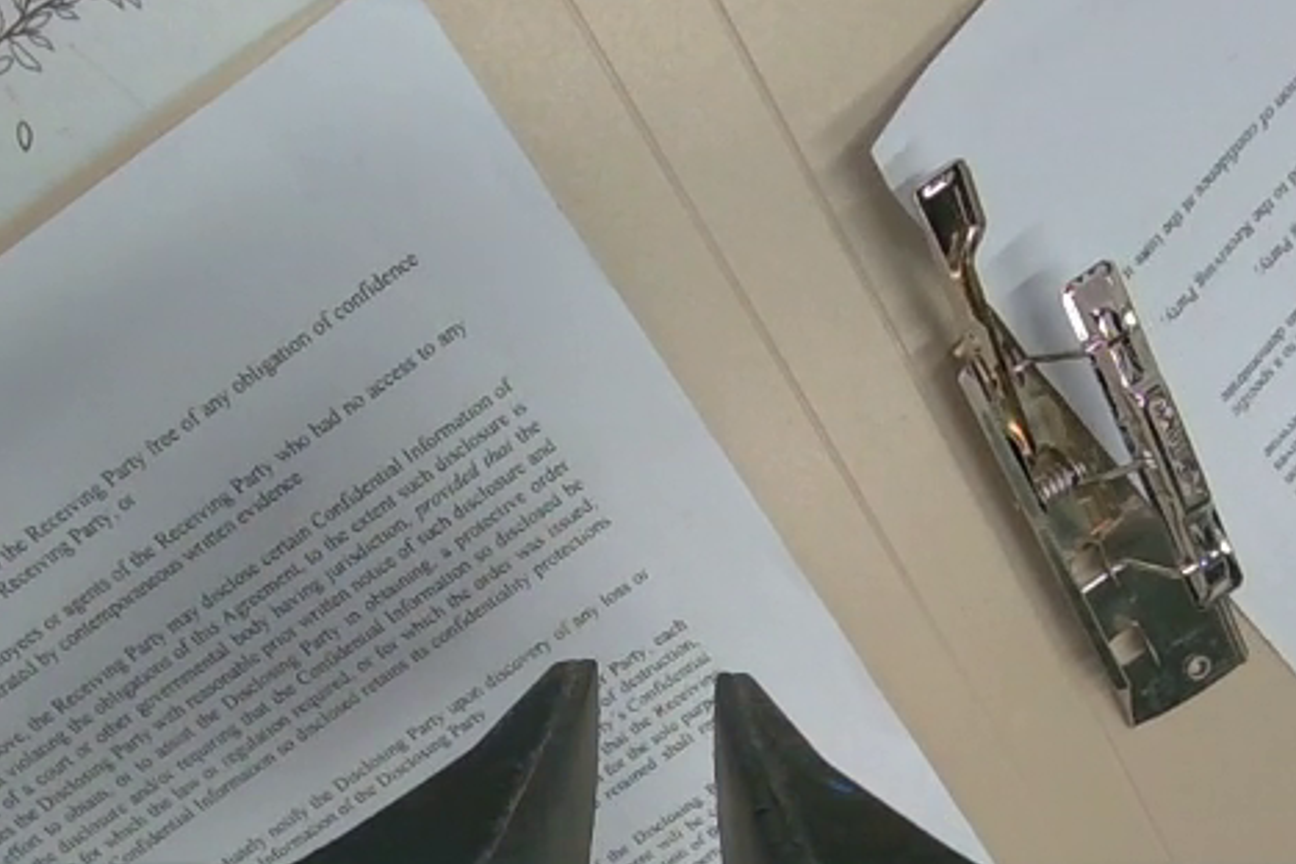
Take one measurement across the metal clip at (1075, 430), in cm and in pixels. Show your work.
Actual span ≈ 3.1 cm
Edges: (1001, 462), (1166, 392)
Span in the image = √((1166 - 1001)² + (462 - 392)²) = 179 px
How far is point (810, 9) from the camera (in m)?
0.181
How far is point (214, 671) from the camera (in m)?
0.197
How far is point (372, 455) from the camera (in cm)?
19.1
